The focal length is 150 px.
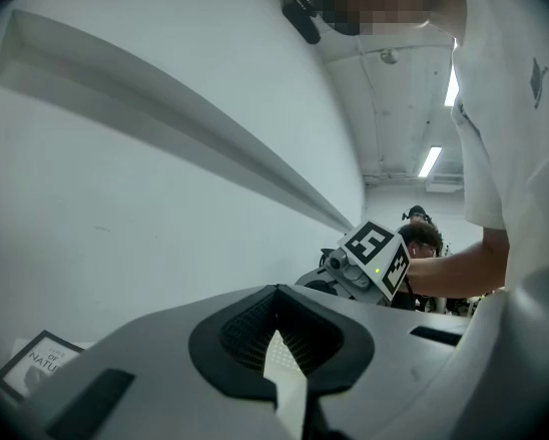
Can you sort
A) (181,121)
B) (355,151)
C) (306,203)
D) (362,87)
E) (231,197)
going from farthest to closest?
(355,151), (362,87), (306,203), (231,197), (181,121)

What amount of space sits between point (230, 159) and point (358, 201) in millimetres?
3054

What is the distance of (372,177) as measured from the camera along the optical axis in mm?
3906

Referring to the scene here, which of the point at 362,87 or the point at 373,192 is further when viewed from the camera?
the point at 373,192

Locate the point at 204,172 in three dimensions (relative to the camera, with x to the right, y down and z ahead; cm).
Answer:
(-27.1, -18.0, 53.9)

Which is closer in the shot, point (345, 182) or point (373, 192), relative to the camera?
point (345, 182)

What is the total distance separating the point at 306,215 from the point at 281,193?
0.418 meters

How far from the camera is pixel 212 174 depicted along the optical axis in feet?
1.864

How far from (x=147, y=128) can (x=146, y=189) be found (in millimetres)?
199

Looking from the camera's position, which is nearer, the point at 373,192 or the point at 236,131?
the point at 236,131

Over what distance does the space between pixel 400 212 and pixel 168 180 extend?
5.193 m

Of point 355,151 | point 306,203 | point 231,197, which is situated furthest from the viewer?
point 355,151

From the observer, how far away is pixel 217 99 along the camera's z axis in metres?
0.372

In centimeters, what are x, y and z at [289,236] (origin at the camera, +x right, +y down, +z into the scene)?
(10.3, 11.6, 107.5)

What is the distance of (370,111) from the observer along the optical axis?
1.809 metres

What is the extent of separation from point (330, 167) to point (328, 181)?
15.4 centimetres

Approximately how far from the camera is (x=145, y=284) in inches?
15.87

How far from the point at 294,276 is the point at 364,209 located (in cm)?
415.9

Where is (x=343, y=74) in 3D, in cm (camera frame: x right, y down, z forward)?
(87.3, -183.5, 131.8)

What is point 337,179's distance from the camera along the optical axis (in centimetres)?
147.2

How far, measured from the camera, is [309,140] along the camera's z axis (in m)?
0.896

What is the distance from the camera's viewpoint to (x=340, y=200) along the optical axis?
1.587 metres

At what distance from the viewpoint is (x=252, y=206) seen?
76.5 centimetres
